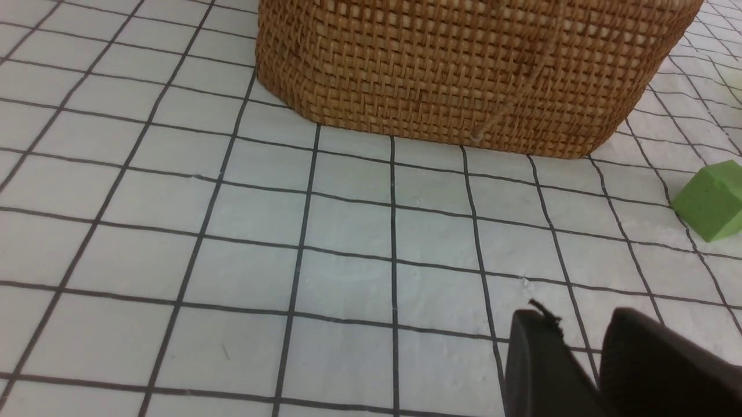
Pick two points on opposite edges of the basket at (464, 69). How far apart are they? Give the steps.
Real size: about 25.4 cm
Edge pixels: (257, 79), (651, 79)
Size in pixels = 651 - 257 = 394 px
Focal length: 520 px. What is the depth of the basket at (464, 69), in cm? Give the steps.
Depth = focal length * real size / size in pixels = 520 * 25.4 / 394 = 33.5 cm
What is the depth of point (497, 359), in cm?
23.7
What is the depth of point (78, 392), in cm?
19.1
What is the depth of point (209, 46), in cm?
37.2
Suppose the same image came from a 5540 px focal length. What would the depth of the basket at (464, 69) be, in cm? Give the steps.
Depth = focal length * real size / size in pixels = 5540 * 25.4 / 394 = 357.1 cm
